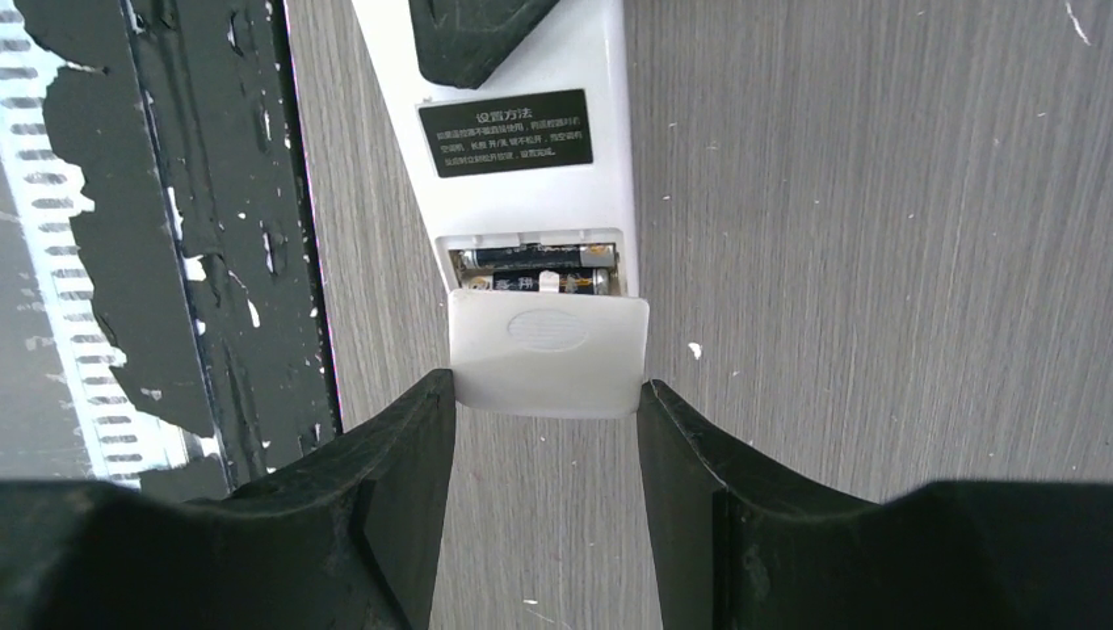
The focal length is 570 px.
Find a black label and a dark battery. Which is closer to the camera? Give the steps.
Black label: pixel (520, 131), depth ≈ 12.4 cm
Dark battery: pixel (526, 256), depth ≈ 14.6 cm
Depths: 12.4 < 14.6
Answer: black label
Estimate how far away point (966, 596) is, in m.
0.033
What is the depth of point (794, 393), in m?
0.319
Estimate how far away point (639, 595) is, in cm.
34.9
